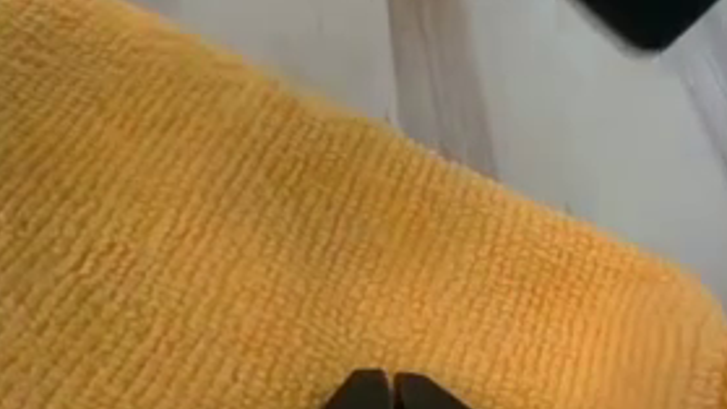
**Compute the depth of point (61,230) in camera coordinates.
a. 109 mm
b. 464 mm
c. 224 mm
d. 53 mm**
a.

**Compute the norm of the vector from point (504,282) to point (647,233).
a. 97 mm
b. 11 mm
c. 47 mm
d. 23 mm**
c.

**In this picture, how far from the camera is point (504,282)?
a. 84 mm
b. 36 mm
c. 55 mm
d. 129 mm**
d.

**At what distance from the camera does point (647,233) appear?
a. 163 mm
b. 96 mm**
a.

**Work out how far point (368,217) is from the camera's viewpoint.
a. 317 mm
b. 202 mm
c. 129 mm
d. 82 mm**
c.

**How far are point (428,29) and point (274,261) from each other?
a. 45 mm
b. 86 mm**
b.

**How far does point (105,79) lie from the point of view of this shot?
a. 61 mm
b. 128 mm**
b.

